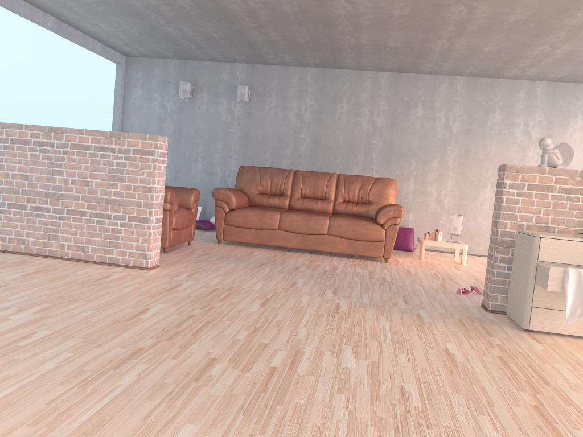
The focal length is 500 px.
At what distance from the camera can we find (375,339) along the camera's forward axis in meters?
2.68

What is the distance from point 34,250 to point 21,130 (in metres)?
0.98

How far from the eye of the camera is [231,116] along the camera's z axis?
24.7ft

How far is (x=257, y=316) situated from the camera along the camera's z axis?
9.58ft

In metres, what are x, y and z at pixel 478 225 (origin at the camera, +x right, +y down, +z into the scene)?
(2.62, 0.09, 7.08)

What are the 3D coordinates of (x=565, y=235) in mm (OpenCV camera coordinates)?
(1745, 111, 3220)

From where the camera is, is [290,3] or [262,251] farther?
[262,251]

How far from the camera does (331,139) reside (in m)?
7.32

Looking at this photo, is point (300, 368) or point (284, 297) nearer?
point (300, 368)

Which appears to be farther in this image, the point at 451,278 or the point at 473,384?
the point at 451,278

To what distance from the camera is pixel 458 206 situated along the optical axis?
7.11 meters

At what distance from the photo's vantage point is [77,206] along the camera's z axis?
403 centimetres

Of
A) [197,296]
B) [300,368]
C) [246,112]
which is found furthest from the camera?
[246,112]

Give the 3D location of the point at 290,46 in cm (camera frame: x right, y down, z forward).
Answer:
(-2, -214, 630)

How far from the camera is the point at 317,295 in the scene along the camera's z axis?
3.64 metres

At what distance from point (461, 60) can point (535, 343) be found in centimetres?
427

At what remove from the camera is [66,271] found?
3.66m

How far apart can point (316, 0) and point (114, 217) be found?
2654 millimetres

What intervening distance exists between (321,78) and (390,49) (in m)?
1.50

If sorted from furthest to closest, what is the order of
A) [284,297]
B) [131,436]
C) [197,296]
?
1. [284,297]
2. [197,296]
3. [131,436]

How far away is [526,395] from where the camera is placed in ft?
6.89

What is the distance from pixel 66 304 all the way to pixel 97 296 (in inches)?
9.4

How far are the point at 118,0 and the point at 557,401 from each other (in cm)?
515
